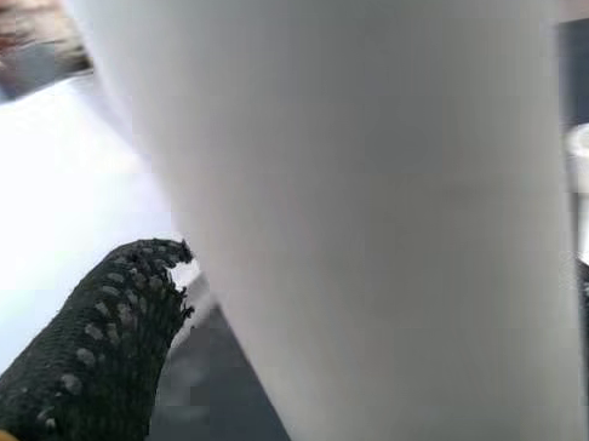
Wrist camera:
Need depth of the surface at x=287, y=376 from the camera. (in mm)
Depth: 61 millimetres.
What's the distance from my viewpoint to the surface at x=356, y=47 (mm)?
About 42 millimetres.
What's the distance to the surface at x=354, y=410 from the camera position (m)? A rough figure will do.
It's roughly 0.06 metres from the lens.
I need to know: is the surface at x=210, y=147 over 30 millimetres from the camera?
yes
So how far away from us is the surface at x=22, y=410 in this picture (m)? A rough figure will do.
It's about 0.05 metres away.
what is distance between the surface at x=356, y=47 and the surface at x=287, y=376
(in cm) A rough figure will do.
approx 4 centimetres
